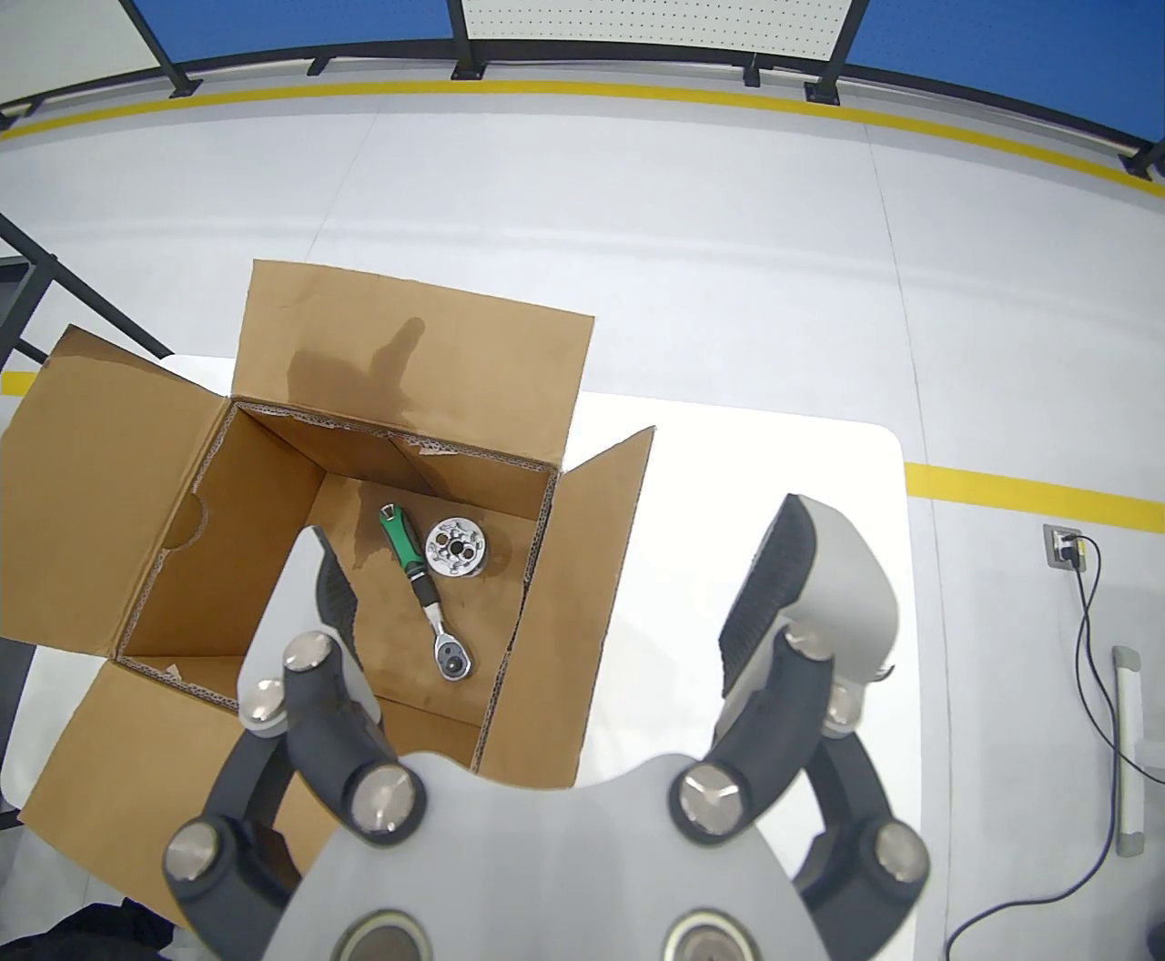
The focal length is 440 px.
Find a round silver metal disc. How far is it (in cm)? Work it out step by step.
Pixel: (455, 547)
Edges: (424, 550), (486, 545)
Apparent size = √((486 − 424)² + (550 − 545)²) = 62 px
Physical size ≈ 5.9 cm
Depth = focal length × physical size / apparent size = 440 × 5.9 / 62 = 41.9 cm
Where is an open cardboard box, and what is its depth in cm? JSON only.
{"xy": [274, 474], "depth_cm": 43.7}
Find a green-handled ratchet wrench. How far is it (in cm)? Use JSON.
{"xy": [423, 591], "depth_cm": 44.7}
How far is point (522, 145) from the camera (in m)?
1.58
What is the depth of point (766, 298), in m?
1.34
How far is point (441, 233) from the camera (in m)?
1.44
